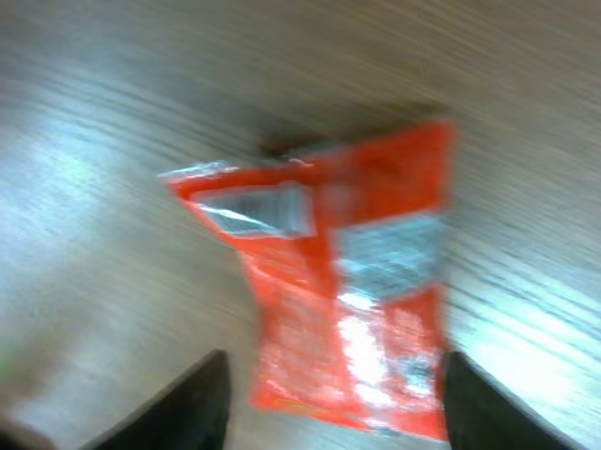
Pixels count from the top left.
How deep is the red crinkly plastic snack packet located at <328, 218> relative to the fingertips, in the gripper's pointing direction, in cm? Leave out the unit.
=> 7.4
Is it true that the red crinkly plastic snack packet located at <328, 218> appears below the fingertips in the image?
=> no
